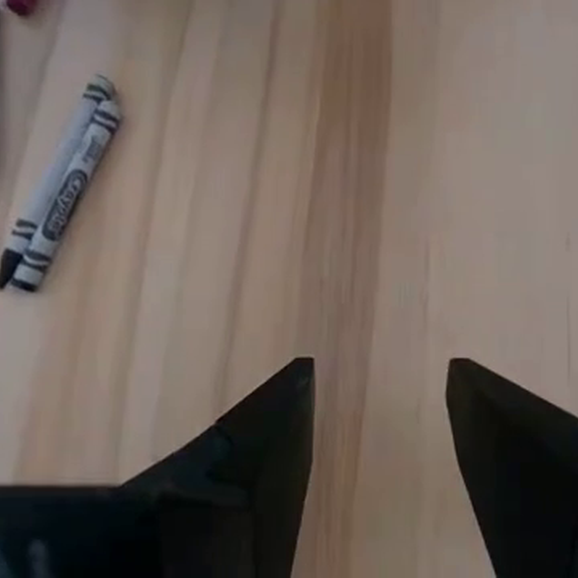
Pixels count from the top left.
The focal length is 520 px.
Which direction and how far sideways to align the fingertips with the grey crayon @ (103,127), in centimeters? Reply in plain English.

The side-to-side move that centers the gripper on the grey crayon @ (103,127) is 10.4 cm to the left.

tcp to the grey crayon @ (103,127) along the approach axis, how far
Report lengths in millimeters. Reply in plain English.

The gripper's remaining advance to be level with the grey crayon @ (103,127) is 113 mm.

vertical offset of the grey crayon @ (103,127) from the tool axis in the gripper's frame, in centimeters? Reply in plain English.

In the end effector's frame, the vertical correction needed to align with the grey crayon @ (103,127) is 4.8 cm up.

